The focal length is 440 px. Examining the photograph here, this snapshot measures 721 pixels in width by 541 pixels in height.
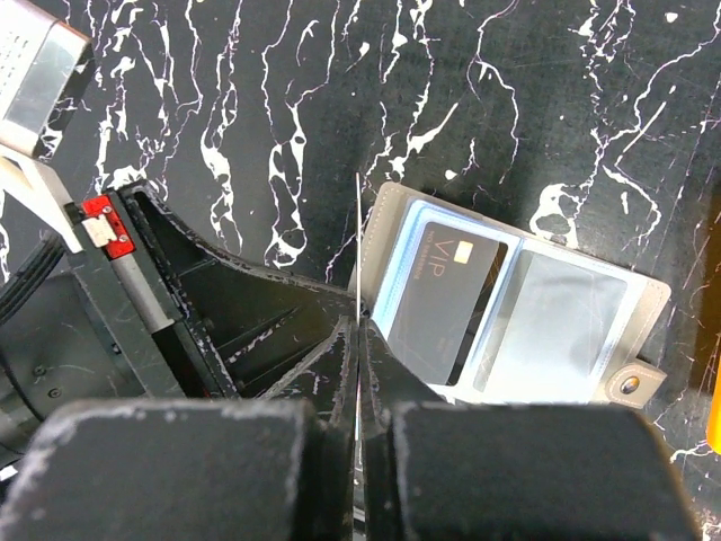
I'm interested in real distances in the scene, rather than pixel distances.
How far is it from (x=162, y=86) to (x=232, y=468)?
336 mm

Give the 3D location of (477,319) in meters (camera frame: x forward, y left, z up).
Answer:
(0.244, -0.062, -0.024)

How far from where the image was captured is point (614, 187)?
0.737 feet

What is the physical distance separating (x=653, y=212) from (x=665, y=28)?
8.8 centimetres

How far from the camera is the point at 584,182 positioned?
0.751ft

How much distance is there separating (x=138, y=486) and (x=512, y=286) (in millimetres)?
232

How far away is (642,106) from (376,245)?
149mm

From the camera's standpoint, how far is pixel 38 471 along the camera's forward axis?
0.104 feet

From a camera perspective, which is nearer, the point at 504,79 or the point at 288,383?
the point at 288,383

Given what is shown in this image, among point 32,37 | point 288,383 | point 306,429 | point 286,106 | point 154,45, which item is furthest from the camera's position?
point 154,45

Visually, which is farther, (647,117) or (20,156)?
(647,117)

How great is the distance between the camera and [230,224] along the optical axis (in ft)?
0.98

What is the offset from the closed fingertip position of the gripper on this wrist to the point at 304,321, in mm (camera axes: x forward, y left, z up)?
(56, 26, -2)

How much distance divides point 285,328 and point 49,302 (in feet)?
0.29

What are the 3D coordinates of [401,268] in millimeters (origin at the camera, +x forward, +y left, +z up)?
(231, -19, 3)

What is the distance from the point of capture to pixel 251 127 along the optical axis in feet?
0.94

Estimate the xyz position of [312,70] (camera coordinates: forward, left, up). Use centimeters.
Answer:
(26.9, 3.2, 12.5)

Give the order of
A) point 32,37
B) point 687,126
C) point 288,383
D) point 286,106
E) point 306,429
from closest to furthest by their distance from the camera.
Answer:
point 306,429
point 288,383
point 32,37
point 687,126
point 286,106

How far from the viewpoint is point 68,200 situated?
142 millimetres

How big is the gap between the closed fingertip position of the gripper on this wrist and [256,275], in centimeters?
6.1

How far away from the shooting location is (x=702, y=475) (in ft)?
0.74

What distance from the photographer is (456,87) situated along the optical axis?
0.24 m

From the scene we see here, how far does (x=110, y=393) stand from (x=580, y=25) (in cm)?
27.0

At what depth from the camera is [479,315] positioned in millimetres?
244

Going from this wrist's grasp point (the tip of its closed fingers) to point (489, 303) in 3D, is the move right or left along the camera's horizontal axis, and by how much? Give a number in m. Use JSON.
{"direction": "right", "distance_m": 0.070}

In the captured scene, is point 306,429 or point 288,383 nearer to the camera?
point 306,429

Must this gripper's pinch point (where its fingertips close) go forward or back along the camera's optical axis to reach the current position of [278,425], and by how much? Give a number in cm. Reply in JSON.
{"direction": "back", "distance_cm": 11.5}
